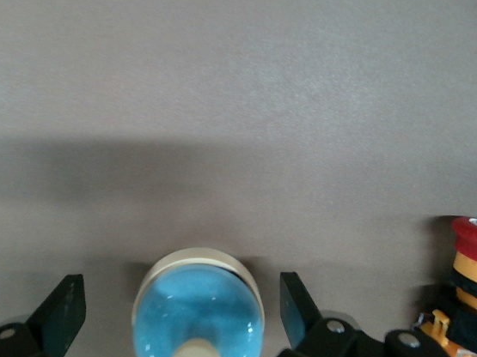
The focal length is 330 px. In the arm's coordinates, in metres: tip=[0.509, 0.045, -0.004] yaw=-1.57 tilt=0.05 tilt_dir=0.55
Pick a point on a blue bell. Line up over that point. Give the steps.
Blue bell: at (198, 311)
Where the gripper would land: (182, 279)
Error right in the picture ~ 0.009 m
Error up in the picture ~ 0.001 m
Picture right, in the arm's axes = (cos(yaw), sin(yaw)) = (cos(-1.57), sin(-1.57)) = (0.001, -1.000)
Picture up, in the arm's axes = (-sin(yaw), cos(yaw)) = (1.000, 0.001)
Move = error right * picture right + error up * picture up = 0.009 * (0.001, -1.000) + 0.001 * (1.000, 0.001) = (0.001, -0.009) m
Target = tip + move = (0.509, 0.045) + (0.001, -0.009) = (0.510, 0.036) m
Length of the move = sqrt(0.001**2 + (-0.009)**2) = 0.009 m
Lined up before the move (within 0.02 m)? 0.009 < 0.02, so yes
